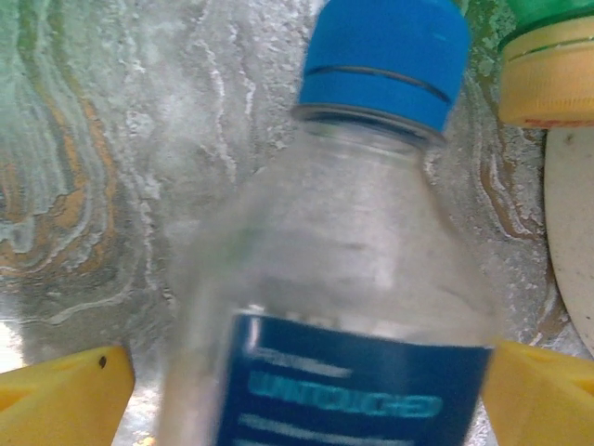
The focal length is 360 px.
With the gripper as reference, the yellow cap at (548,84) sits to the right.
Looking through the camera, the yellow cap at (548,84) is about 0.068 m away.
